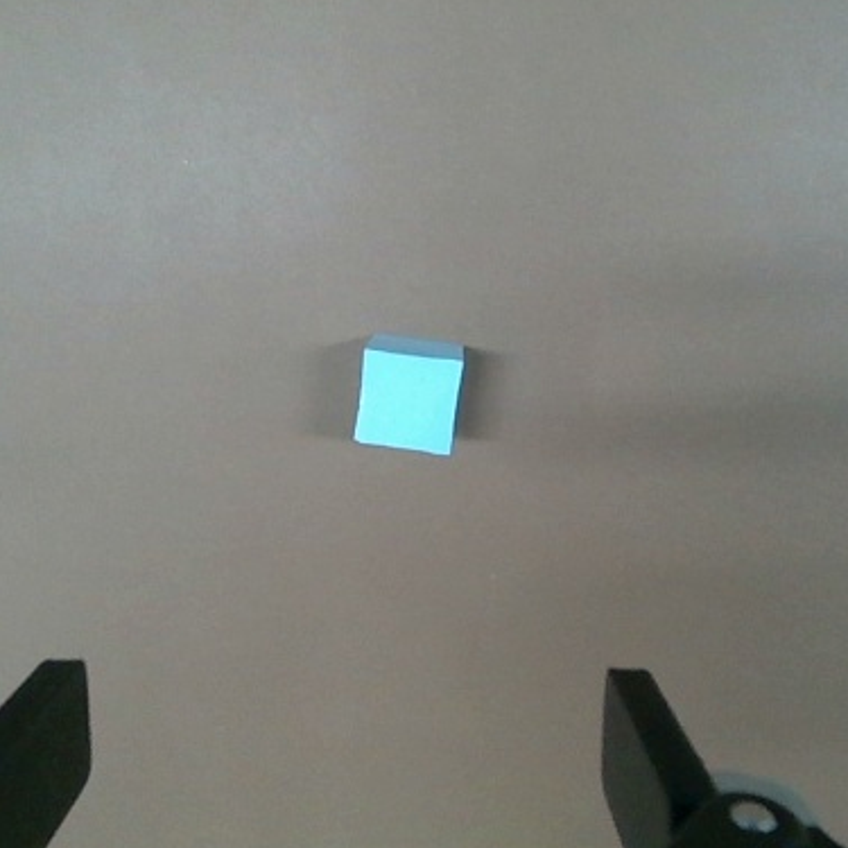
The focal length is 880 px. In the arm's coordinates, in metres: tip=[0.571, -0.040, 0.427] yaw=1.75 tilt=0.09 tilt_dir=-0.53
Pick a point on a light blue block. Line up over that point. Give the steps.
Light blue block: at (408, 376)
Where the gripper would land: (420, 399)
Gap right in the image ~ -0.007 m
Gap up in the image ~ 0.013 m
Image right, in the arm's axes = (cos(yaw), sin(yaw)) = (cos(1.75), sin(1.75)) = (-0.178, 0.984)
Image up, in the arm's axes = (-sin(yaw), cos(yaw)) = (-0.984, -0.178)
Move = gap right * image right + gap up * image up = -0.007 * (-0.178, 0.984) + 0.013 * (-0.984, -0.178) = (-0.012, -0.009) m
New position = tip + move = (0.571, -0.040) + (-0.012, -0.009) = (0.559, -0.049) m
Length of the move = sqrt((-0.012)**2 + (-0.009)**2) = 0.015 m
Lined up before the move (within 0.02 m)? 0.015 < 0.02, so yes
